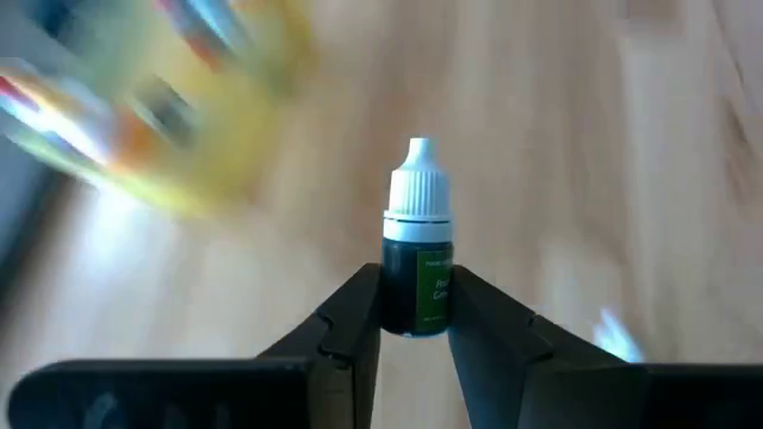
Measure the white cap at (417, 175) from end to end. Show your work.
True span ~ 2.6 cm
Endpoints: (417, 137), (417, 242)
Span in the image = 242 - 137 = 105 px
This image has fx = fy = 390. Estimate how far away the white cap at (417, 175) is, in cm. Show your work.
Depth = focal length * true span / span in the image = 390 * 2.6 / 105 = 9.7 cm
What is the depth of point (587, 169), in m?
0.216
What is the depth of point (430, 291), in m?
0.094
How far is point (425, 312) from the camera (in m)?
0.094
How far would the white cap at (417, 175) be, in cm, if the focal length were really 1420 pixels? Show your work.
Depth = focal length * true span / span in the image = 1420 * 2.6 / 105 = 35.2 cm
